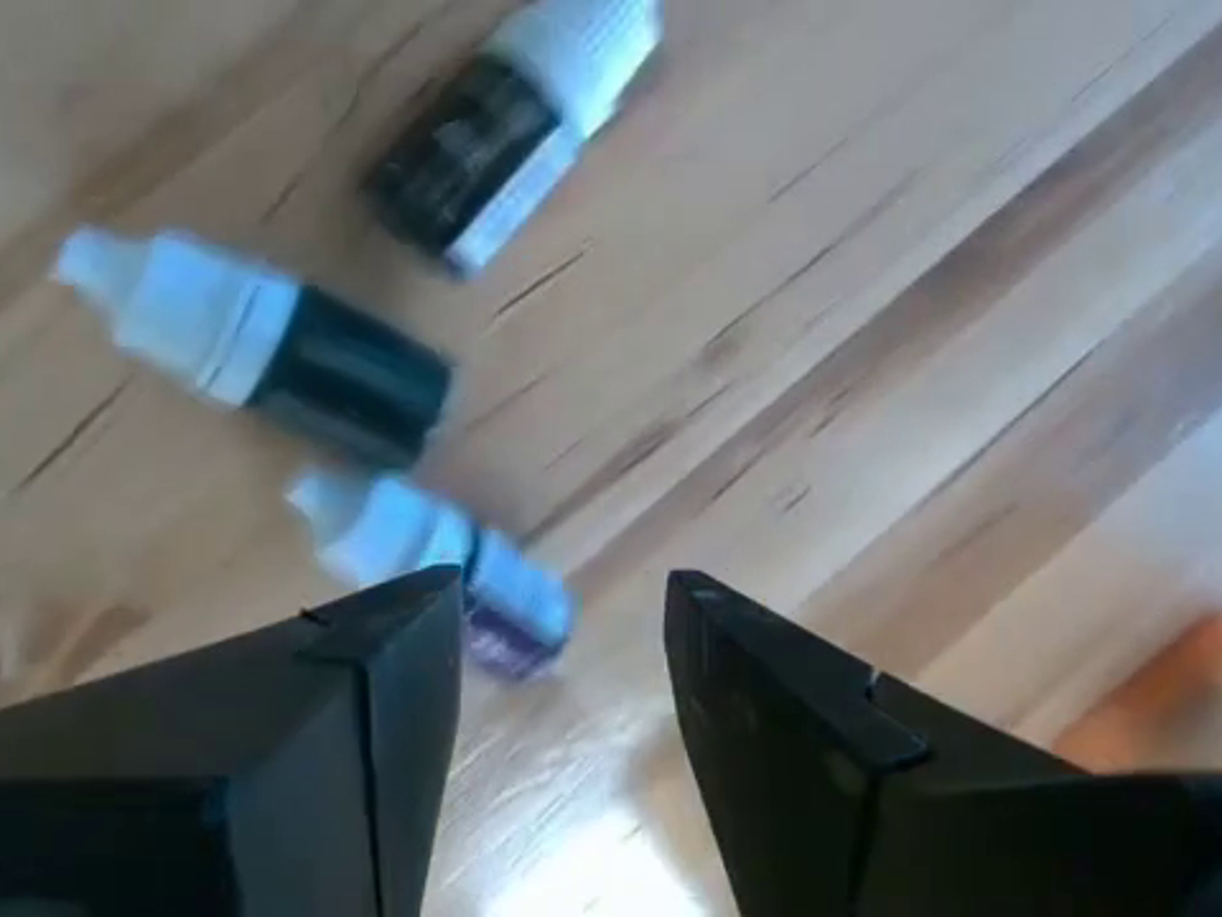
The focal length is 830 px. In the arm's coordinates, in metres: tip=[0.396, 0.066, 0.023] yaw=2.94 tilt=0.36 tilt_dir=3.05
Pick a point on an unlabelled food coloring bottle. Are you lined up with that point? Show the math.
Unlabelled food coloring bottle: pixel (388, 531)
Where the gripper would land: (517, 544)
Error right in the image ≈ -0.022 m
Error up in the image ≈ 0.007 m
Image right, in the arm's axes = (cos(yaw), sin(yaw)) = (cos(2.94), sin(2.94)) = (-0.980, 0.200)
Image up, in the arm's axes = (-sin(yaw), cos(yaw)) = (-0.200, -0.980)
Move = error right × image right + error up × image up = -0.022 × (-0.980, 0.200) + 0.007 × (-0.200, -0.980) = (0.020, -0.011) m
New position = tip + move = (0.396, 0.066) + (0.020, -0.011) = (0.416, 0.055) m
Length of the move = √(0.020² + (-0.011)²) = 0.023 m
Lined up (within 0.02 m)? 0.023 ≥ 0.02, so no
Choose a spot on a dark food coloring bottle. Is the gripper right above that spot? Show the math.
Dark food coloring bottle: pixel (245, 332)
Where the gripper would land: (517, 544)
Error right in the image ≈ -0.038 m
Error up in the image ≈ 0.035 m
Image right, in the arm's axes = (cos(yaw), sin(yaw)) = (cos(2.94), sin(2.94)) = (-0.980, 0.200)
Image up, in the arm's axes = (-sin(yaw), cos(yaw)) = (-0.200, -0.980)
Move = error right × image right + error up × image up = -0.038 × (-0.980, 0.200) + 0.035 × (-0.200, -0.980) = (0.030, -0.042) m
New position = tip + move = (0.396, 0.066) + (0.030, -0.042) = (0.426, 0.024) m
Length of the move = √(0.030² + (-0.042)²) = 0.052 m
Lined up (within 0.02 m)? 0.052 ≥ 0.02, so no
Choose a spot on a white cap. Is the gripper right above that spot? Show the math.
White cap: pixel (579, 42)
Where the gripper would land: (517, 544)
Error right in the image ≈ 0.003 m
Error up in the image ≈ 0.068 m
Image right, in the arm's axes = (cos(yaw), sin(yaw)) = (cos(2.94), sin(2.94)) = (-0.980, 0.200)
Image up, in the arm's axes = (-sin(yaw), cos(yaw)) = (-0.200, -0.980)
Move = error right × image right + error up × image up = 0.003 × (-0.980, 0.200) + 0.068 × (-0.200, -0.980) = (-0.017, -0.066) m
New position = tip + move = (0.396, 0.066) + (-0.017, -0.066) = (0.379, 0.000) m
Length of the move = √((-0.017)² + (-0.066)²) = 0.068 m
Lined up (within 0.02 m)? 0.068 ≥ 0.02, so no
